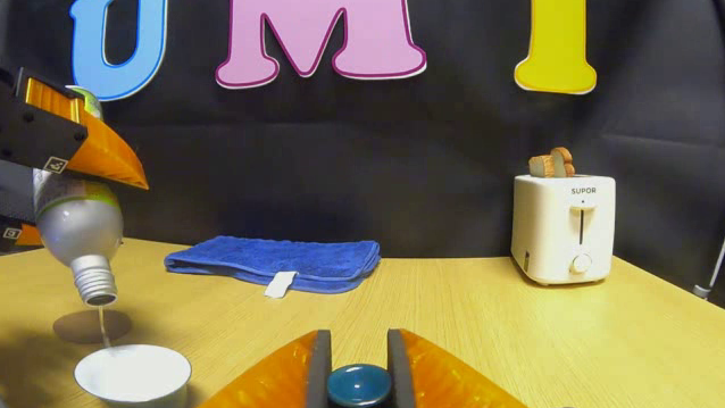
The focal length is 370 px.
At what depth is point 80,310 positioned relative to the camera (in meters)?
0.347

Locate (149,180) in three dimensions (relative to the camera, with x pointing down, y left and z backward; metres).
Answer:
(-0.050, 0.462, -0.692)

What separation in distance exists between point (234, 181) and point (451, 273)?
447 mm

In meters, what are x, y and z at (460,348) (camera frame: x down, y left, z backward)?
(0.165, -0.097, -0.329)

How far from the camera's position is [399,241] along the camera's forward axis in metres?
0.689

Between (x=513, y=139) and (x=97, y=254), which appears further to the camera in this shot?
(x=513, y=139)

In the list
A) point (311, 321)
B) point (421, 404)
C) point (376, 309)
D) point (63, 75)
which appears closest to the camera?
point (421, 404)

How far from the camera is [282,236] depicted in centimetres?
71.4

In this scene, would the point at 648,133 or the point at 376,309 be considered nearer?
the point at 376,309

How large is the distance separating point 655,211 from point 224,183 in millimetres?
847

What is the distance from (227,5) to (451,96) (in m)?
0.458

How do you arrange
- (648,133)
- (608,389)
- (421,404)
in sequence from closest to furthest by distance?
(421,404) → (608,389) → (648,133)

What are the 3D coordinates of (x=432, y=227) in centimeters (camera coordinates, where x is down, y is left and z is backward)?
(5.2, -13.1, -67.2)

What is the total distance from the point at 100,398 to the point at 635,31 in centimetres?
87.1

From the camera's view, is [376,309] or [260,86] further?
[260,86]

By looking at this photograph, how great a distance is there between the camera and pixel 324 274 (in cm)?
54.0

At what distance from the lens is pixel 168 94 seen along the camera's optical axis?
0.618 meters

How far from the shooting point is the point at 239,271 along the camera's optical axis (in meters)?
0.581

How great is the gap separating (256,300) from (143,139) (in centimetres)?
46.9

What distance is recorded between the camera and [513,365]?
0.281 m

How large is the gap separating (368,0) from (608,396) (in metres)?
0.678

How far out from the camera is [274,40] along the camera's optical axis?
571 millimetres

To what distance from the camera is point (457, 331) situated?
0.371 metres
